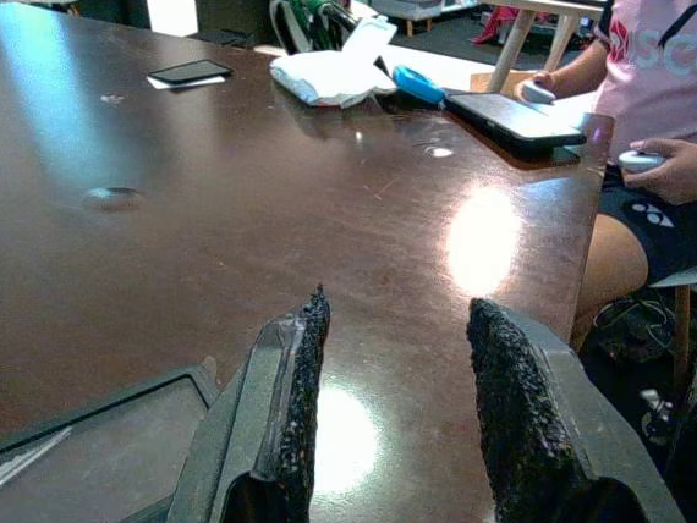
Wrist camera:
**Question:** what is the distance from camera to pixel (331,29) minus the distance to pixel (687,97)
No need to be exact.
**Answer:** Close to 25 centimetres.

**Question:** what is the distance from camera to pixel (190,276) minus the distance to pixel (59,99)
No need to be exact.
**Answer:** Close to -27 centimetres.

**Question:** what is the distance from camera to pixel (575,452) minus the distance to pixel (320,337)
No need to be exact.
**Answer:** Close to -4 centimetres.

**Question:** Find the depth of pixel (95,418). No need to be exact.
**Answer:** The depth is 20 centimetres.

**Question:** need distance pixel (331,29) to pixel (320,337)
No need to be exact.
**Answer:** Around 101 centimetres, point to point.

